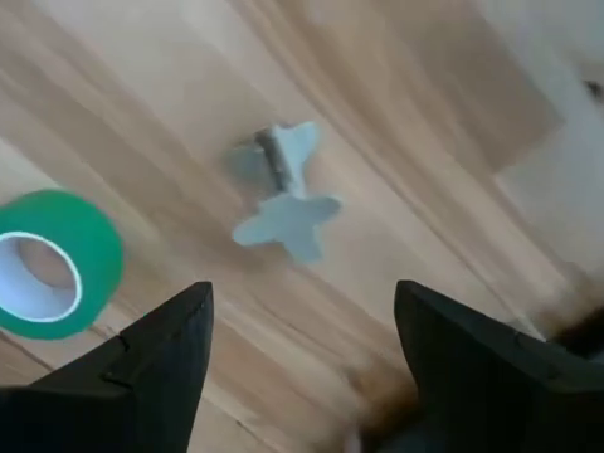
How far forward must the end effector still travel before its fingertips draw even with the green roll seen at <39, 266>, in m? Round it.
Around 0.08 m

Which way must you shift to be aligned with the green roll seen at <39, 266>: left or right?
Left

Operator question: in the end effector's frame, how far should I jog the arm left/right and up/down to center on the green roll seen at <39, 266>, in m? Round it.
Left: 0.12 m; down: 0.03 m

